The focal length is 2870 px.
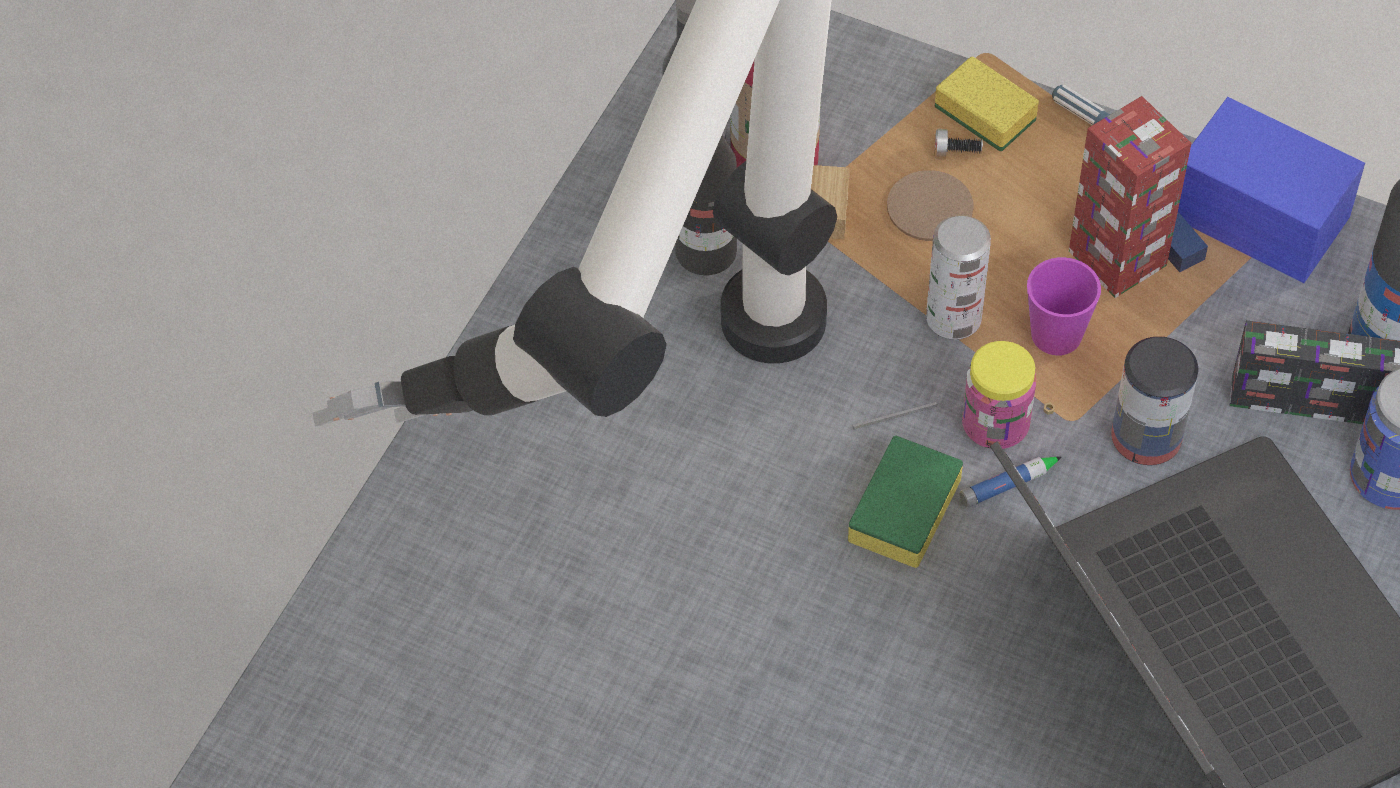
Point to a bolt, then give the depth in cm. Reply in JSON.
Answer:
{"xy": [953, 144], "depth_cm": 285.1}

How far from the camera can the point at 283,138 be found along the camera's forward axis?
3683 millimetres

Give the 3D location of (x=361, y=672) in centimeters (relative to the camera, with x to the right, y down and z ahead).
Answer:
(-30.1, 24.7, 255.4)

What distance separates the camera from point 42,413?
11.326 ft

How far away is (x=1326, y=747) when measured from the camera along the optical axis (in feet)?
8.155

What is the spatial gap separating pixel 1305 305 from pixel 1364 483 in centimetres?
22.0

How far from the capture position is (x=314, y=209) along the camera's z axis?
3618 mm

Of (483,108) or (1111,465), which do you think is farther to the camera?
(483,108)

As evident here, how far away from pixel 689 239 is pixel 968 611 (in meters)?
0.458

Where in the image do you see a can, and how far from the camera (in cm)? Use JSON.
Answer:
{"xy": [1154, 400], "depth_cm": 257.1}

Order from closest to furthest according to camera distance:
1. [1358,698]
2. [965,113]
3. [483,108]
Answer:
1. [1358,698]
2. [965,113]
3. [483,108]

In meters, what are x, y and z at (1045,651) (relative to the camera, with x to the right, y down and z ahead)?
(0.307, 0.229, 2.556)

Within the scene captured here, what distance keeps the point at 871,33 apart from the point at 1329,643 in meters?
0.818

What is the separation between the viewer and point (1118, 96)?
3.702m

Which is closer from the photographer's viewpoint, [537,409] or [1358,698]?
[1358,698]

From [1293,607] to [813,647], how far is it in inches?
16.92

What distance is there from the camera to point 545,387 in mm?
2137

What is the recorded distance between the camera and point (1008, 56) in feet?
12.278

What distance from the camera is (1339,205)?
273.7 centimetres
